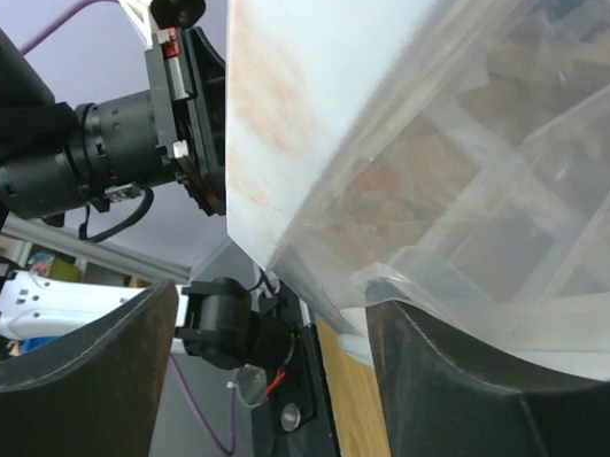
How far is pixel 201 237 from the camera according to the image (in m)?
0.811

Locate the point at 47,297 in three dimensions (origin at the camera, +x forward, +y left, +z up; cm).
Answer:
(44.0, 25.8, -7.0)

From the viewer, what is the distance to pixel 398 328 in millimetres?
102

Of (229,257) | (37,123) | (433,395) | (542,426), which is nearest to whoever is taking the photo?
(542,426)

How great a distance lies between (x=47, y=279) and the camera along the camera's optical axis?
0.455m

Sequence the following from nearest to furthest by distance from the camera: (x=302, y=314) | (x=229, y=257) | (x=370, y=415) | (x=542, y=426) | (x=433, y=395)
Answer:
(x=542, y=426)
(x=433, y=395)
(x=370, y=415)
(x=302, y=314)
(x=229, y=257)

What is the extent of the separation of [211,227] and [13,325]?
40.8 centimetres

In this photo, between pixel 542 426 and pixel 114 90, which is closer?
pixel 542 426

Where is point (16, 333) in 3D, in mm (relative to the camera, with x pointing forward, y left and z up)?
(421, 279, -102)

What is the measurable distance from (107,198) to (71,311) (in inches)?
9.04

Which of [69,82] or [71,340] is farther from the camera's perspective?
[69,82]

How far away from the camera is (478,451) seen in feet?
0.202

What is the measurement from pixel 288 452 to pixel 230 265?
34.1cm

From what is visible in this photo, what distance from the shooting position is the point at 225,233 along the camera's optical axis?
0.813 metres

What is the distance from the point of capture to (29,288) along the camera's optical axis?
43.9 cm

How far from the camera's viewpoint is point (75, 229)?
722 mm

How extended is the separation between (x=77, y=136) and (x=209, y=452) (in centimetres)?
50.4

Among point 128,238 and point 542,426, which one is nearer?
point 542,426

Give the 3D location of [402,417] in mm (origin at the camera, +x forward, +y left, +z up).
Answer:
(97, -21, -41)

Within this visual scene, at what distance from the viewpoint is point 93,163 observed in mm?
248

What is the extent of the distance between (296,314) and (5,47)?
0.435 m

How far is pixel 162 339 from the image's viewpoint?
0.126m
